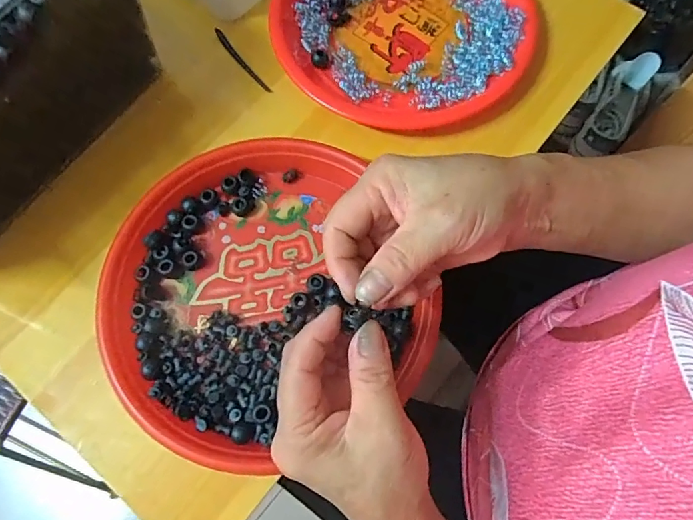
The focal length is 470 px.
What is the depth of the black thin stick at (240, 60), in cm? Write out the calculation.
Endpoints: (214, 29), (267, 92)
Physical size ~ 7.5 cm
Apparent size = sqrt((267 - 214)**2 + (92 - 29)**2) = 82 px
Distance = focal length * physical size / apparent size = 470 * 7.5 / 82 = 43.0 cm
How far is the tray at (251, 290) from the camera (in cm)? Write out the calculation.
Endpoints: (95, 329), (363, 169)
Physical size ~ 22.9 cm
Apparent size = sqrt((363 - 95)**2 + (329 - 169)**2) = 312 px
Distance = focal length * physical size / apparent size = 470 * 22.9 / 312 = 34.5 cm
